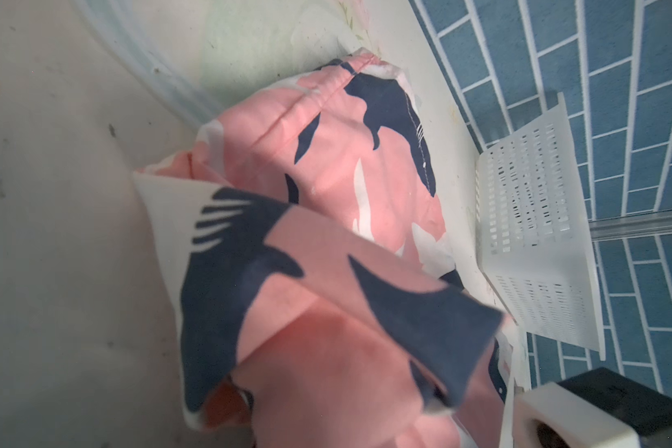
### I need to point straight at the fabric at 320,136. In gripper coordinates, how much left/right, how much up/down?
right: 1.1 centimeters, up: 7.2 centimeters

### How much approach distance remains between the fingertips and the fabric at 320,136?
6.7 centimeters

